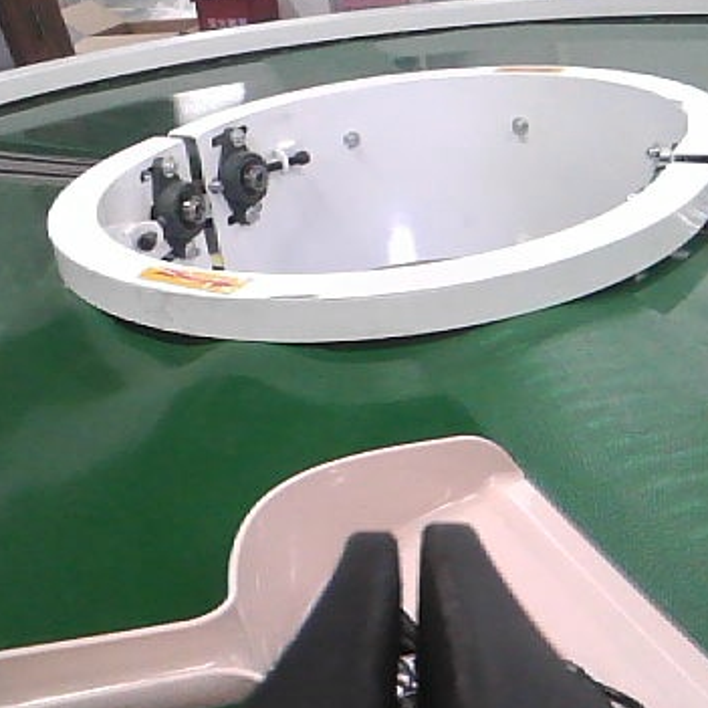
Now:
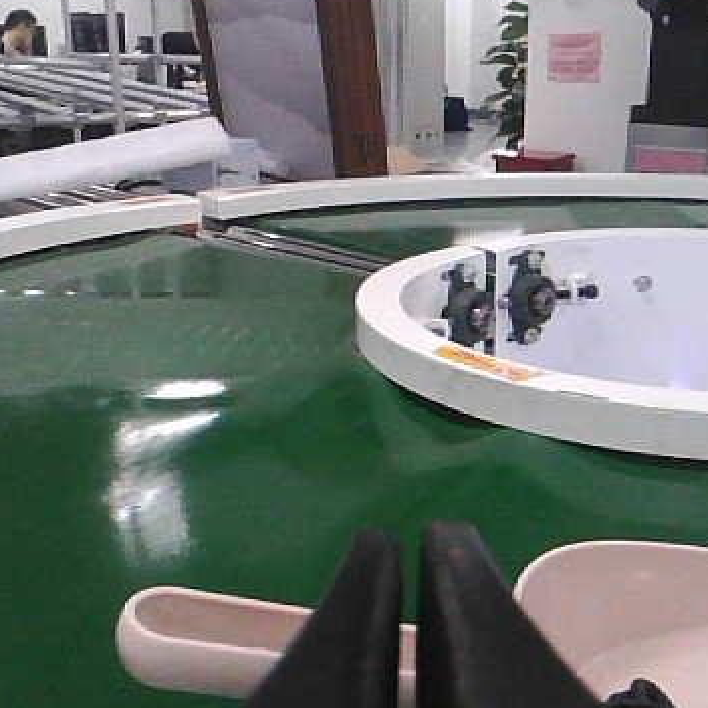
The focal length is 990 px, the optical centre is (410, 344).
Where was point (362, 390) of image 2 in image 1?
[73, 325]
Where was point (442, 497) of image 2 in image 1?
[171, 432]
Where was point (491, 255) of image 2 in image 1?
[190, 141]
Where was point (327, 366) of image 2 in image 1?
[31, 303]
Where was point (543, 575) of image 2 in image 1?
[261, 521]
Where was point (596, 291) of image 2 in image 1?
[307, 156]
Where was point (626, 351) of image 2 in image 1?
[348, 211]
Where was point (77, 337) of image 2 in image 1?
out of view
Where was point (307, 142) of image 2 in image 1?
out of view
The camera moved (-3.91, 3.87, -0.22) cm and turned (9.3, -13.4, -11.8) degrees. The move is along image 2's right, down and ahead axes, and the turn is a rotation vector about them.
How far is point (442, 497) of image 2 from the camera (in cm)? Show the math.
In image 1: (171, 432)
Lens distortion: small
Without the rotation = (171, 432) rotated by (-9.3, 13.4, 11.8) degrees = (374, 565)
Disparity in x = 374 - 442 = -68 px
Pixels from centre = 374 - 410 = -36 px
Depth = (focal length * move right - pixels from centre * move ahead) / disparity = (990 * (-3.91) - (-36) * (-0.22)) / (-68) = (-3870.9 - 7.92) / (-68) = -3878.82 / (-68) = 57.0 cm
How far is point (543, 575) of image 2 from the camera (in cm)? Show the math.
In image 1: (261, 521)
Lens distortion: small
Without the rotation = (261, 521) rotated by (-9.3, 13.4, 11.8) degrees = (440, 678)
Disparity in x = 440 - 543 = -103 px
Pixels from centre = 440 - 410 = 30 px
Depth = (focal length * move right - pixels from centre * move ahead) / disparity = (990 * (-3.91) - 30 * (-0.22)) / (-103) = (-3870.9 - (-6.6)) / (-103) = -3864.3 / (-103) = 37.5 cm
